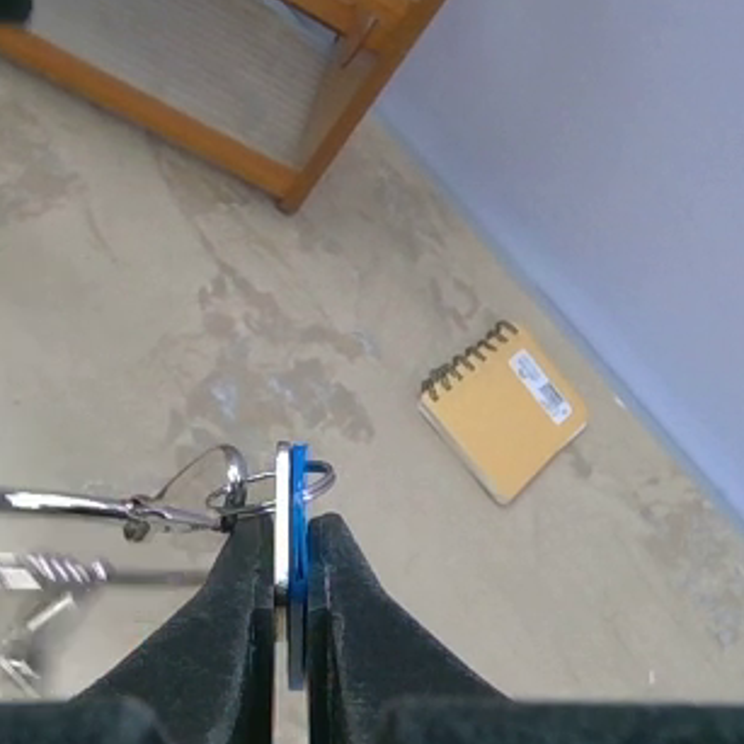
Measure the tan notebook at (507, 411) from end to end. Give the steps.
Actual size ~ 8.4 cm
Endpoints: (461, 355), (549, 461)
Size in pixels = sqrt((549 - 461)**2 + (461 - 355)**2) = 138 px
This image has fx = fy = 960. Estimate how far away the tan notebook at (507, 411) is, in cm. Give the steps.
Depth = focal length * actual size / size in pixels = 960 * 8.4 / 138 = 58.4 cm
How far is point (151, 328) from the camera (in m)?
0.510
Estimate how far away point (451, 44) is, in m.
0.632
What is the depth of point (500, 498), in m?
0.555
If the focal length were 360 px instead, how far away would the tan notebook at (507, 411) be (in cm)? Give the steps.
Depth = focal length * actual size / size in pixels = 360 * 8.4 / 138 = 21.9 cm
